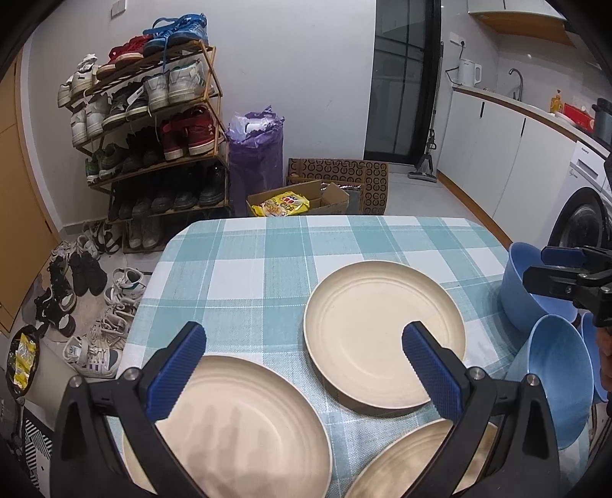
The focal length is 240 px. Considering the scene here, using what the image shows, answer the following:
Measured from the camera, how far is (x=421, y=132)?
60.72 inches

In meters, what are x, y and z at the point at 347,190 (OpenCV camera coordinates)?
(0.193, -0.288, 1.022)

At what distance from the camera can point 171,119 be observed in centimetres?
64.0

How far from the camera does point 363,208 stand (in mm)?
1129

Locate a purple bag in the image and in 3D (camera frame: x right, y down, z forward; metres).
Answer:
[256, 153], at (-0.151, -0.320, 0.689)

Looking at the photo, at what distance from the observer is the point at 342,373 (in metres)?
0.221

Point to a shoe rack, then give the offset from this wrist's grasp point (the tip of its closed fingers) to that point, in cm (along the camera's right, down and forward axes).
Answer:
[156, 115], offset (-54.7, -54.6, 49.6)

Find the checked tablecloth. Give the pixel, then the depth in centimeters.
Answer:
(268,268), 33.3 centimeters

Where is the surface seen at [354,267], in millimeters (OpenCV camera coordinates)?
(66, 17, 304)

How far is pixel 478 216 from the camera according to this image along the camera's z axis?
51.65 inches

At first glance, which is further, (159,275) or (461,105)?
(461,105)

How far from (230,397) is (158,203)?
906mm

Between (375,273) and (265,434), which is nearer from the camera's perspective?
(265,434)

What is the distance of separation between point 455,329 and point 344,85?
100.7cm

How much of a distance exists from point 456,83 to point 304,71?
1.378m

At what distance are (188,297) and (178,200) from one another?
715 mm

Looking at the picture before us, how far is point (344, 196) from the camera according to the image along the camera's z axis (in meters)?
0.831

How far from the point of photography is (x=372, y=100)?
4.609ft

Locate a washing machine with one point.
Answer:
(585, 215)

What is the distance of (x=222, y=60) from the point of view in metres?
0.676
